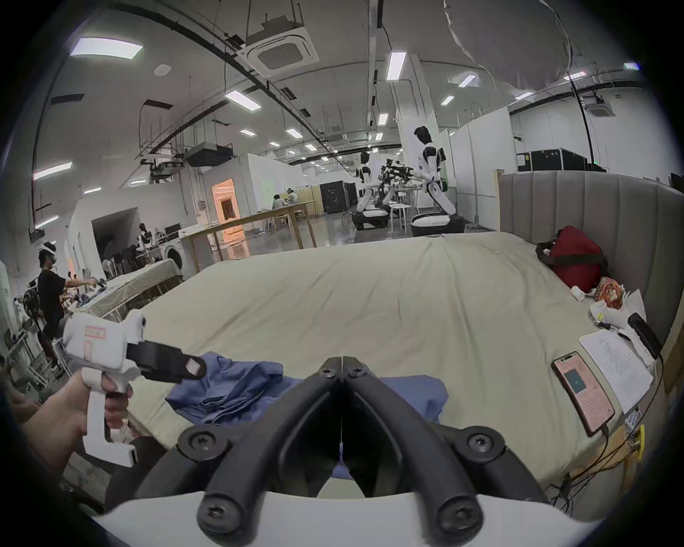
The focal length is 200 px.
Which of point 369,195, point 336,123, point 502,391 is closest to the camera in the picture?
point 502,391

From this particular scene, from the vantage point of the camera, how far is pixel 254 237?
6.323m

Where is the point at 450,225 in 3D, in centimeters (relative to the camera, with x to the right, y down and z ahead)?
(131.1, -58.3, 217.7)

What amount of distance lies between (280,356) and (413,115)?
6.476 m

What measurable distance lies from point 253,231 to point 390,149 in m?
6.439

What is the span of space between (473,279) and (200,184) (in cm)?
884.7

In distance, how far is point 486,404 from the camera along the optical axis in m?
0.191

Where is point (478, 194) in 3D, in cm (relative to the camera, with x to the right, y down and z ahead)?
(216.6, -126.3, 257.3)

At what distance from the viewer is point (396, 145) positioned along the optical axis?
280.65 inches

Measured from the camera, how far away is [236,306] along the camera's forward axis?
60.6 centimetres

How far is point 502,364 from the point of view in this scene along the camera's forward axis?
24.0 cm

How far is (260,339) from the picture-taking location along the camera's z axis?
0.422m

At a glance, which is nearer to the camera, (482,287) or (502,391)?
(502,391)

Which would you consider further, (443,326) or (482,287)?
(482,287)

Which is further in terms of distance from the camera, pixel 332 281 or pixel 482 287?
pixel 332 281

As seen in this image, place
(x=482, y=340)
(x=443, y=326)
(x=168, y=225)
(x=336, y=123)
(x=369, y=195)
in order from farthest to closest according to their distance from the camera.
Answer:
(x=336, y=123) > (x=168, y=225) > (x=369, y=195) > (x=443, y=326) > (x=482, y=340)

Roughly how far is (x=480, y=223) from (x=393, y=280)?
305.4 centimetres

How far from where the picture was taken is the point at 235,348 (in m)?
0.398

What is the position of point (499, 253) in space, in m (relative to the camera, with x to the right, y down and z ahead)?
(0.629, -0.082, 0.648)

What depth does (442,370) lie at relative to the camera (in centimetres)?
27.0

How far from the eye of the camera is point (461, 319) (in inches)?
14.70

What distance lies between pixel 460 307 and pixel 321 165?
27.854ft

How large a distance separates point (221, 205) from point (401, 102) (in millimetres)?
7286
